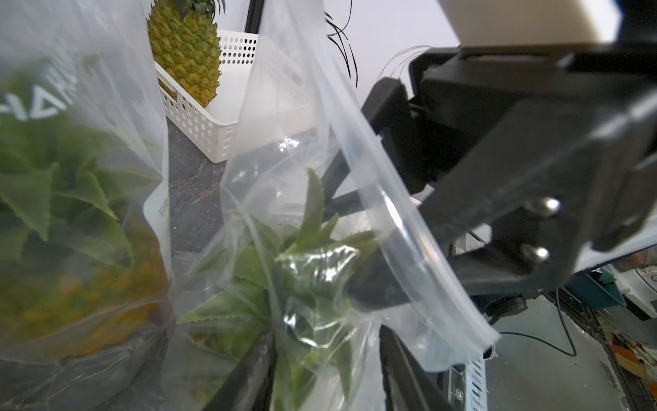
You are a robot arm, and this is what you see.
Q1. Based on this photo, what's the distance between the surface at (141, 381) and the surface at (88, 197)?
(A) 0.349 meters
(B) 0.628 meters
(C) 0.108 meters
(D) 0.194 meters
A1. D

Q2. Quick one: the surface at (88, 197) or the surface at (141, 381), which is farther out from the camera?
(A) the surface at (88, 197)
(B) the surface at (141, 381)
A2. B

Q3. Please determine how far apart the surface at (547, 24) and the surface at (223, 125) are.
(A) 0.160 meters
(B) 0.339 meters
(C) 0.110 meters
(D) 0.233 meters
A3. B

Q4. Depth estimate for the surface at (151, 263), please.
(A) 0.500 meters
(B) 0.982 meters
(C) 0.129 meters
(D) 0.254 meters
A4. C

Q5. What depth would a depth sensor at the camera report for the surface at (547, 24)?
(A) 0.035 meters
(B) 0.072 meters
A5. B

